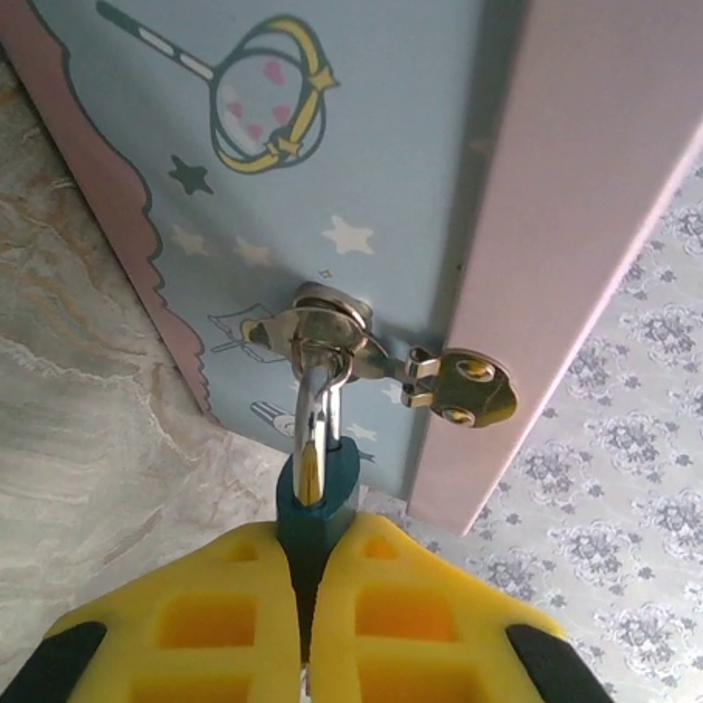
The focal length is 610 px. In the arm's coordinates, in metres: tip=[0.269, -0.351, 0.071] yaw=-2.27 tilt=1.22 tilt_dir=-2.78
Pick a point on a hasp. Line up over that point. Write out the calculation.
Hasp: at (326, 328)
Going straight down, the gripper lands at: (19, 435)
Error right in the picture: about 0.024 m
Error up in the picture: about 0.026 m
Picture right, in the arm's axes = (cos(yaw), sin(yaw)) = (cos(-2.27), sin(-2.27)) = (-0.644, -0.765)
Picture up, in the arm's axes = (-sin(yaw), cos(yaw)) = (0.765, -0.644)
Move = error right * picture right + error up * picture up = 0.024 * (-0.644, -0.765) + 0.026 * (0.765, -0.644) = (0.004, -0.035) m
New position = tip + move = (0.269, -0.351) + (0.004, -0.035) = (0.273, -0.386) m
Distance to move = sqrt(0.004^2 + (-0.035)^2) = 0.035 m
Lined up before moving (within 0.02 m)? 0.035 >= 0.02, so no
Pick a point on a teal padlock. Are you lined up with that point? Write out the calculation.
Teal padlock: at (323, 508)
Going straight down, the gripper lands at: (19, 435)
Error right in the picture: about 0.003 m
Error up in the picture: about 0.015 m (measured in the arm's xy plane; from this camera angle, the point appears below the landing spot)
Picture right, in the arm's axes = (cos(yaw), sin(yaw)) = (cos(-2.27), sin(-2.27)) = (-0.644, -0.765)
Picture up, in the arm's axes = (-sin(yaw), cos(yaw)) = (0.765, -0.644)
Move = error right * picture right + error up * picture up = 0.003 * (-0.644, -0.765) + 0.015 * (0.765, -0.644) = (0.010, -0.012) m
New position = tip + move = (0.269, -0.351) + (0.010, -0.012) = (0.279, -0.363) m
Distance to move = sqrt(0.010^2 + (-0.012)^2) = 0.016 m
Lined up (within 0.02 m)? 0.016 < 0.02, so yes
